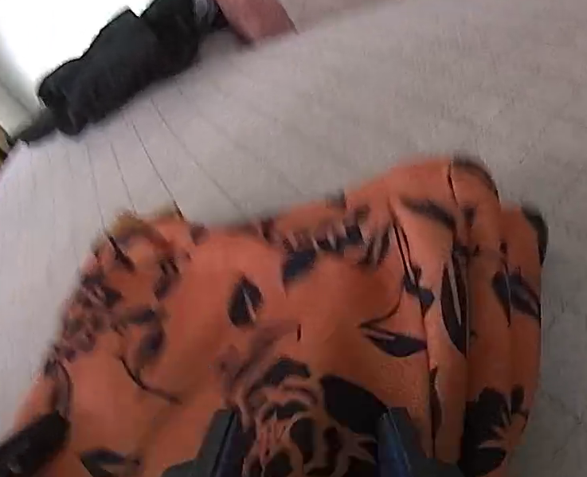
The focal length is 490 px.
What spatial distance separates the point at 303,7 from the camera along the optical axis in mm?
523

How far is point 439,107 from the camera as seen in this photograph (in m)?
0.299

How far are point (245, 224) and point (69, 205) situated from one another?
307 millimetres

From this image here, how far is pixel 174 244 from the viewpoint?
317mm

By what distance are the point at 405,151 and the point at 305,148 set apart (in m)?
0.082

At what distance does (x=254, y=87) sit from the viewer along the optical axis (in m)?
0.470

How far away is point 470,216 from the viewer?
0.158m

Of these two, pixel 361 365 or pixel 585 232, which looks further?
pixel 585 232

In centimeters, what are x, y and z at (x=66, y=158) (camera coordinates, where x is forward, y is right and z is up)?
(64.9, -32.5, 12.2)

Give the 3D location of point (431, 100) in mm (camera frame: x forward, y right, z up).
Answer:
(310, 90, 93)

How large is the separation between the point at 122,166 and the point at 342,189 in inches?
12.03

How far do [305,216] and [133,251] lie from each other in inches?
5.60

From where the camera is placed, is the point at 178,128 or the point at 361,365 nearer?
the point at 361,365

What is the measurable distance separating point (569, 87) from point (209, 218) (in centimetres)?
25.2

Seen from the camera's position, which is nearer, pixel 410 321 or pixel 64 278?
pixel 410 321

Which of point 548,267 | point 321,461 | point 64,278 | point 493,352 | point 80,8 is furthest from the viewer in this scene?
point 80,8

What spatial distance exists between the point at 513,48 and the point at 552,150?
121 mm

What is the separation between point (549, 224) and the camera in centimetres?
20.4

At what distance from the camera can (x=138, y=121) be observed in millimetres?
584

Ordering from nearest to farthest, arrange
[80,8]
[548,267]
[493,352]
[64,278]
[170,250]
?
[493,352] < [548,267] < [170,250] < [64,278] < [80,8]

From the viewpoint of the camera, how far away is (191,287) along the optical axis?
0.278 m

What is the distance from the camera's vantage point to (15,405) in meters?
0.312

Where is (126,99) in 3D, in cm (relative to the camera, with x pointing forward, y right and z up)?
(62.0, -22.5, 19.1)
